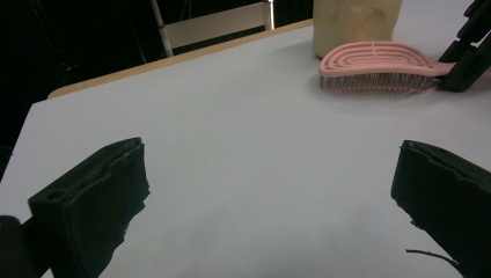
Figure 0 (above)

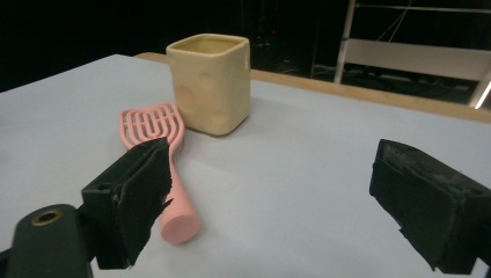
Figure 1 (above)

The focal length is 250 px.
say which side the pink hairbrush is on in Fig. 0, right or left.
right

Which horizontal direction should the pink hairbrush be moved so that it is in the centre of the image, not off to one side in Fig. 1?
right

